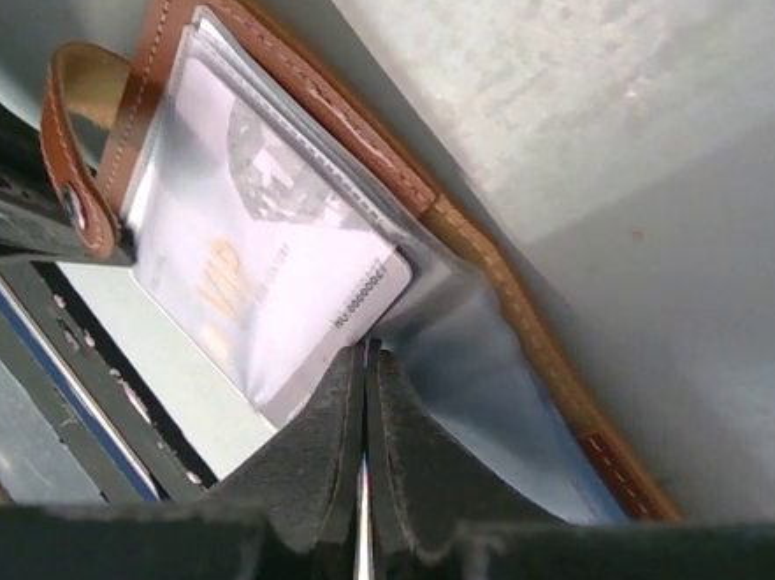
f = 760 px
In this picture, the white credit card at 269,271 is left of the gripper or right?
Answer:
Hmm, left.
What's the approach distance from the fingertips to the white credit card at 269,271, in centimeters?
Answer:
1.3 cm more.
